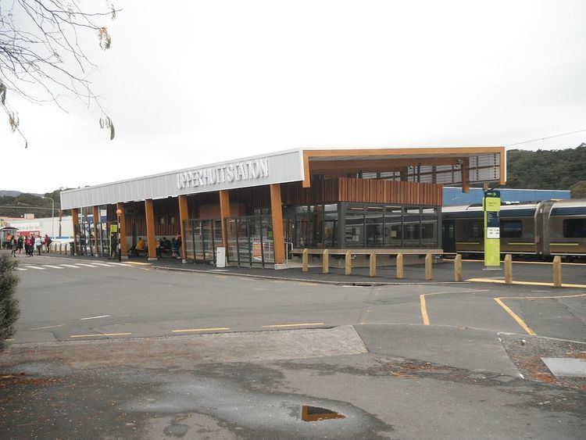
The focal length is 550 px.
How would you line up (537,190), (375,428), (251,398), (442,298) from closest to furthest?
(375,428)
(251,398)
(442,298)
(537,190)

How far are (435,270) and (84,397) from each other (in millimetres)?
21109

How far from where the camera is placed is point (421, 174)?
109ft

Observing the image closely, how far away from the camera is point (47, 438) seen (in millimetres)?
5082

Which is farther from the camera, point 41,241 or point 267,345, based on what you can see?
point 41,241

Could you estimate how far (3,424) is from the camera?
5.47 metres

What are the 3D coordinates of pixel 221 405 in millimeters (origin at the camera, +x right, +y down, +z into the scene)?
(-790, 2047, 6117)

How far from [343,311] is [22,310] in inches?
334

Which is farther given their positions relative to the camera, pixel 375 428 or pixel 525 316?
pixel 525 316

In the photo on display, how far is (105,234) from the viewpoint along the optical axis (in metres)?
43.9

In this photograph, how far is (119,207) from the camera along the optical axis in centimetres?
4219

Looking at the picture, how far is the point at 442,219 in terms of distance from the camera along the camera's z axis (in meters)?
36.1

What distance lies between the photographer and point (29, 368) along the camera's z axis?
7984 millimetres

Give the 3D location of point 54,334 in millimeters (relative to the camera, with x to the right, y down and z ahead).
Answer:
(-4802, 2295, 11133)

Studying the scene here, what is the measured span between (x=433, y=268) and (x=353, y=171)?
8.64 m

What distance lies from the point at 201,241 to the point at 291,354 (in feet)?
78.9

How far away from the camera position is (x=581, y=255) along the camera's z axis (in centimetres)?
2856

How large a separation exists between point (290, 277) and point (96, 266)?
48.9 ft

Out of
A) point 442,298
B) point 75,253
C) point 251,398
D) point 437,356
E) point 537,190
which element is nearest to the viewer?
point 251,398

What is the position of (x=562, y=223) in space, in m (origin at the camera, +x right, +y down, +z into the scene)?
(14.14, 0.20, 28.98)

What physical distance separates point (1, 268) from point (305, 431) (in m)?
4.42

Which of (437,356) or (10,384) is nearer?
(10,384)

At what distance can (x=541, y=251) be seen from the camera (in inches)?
1193
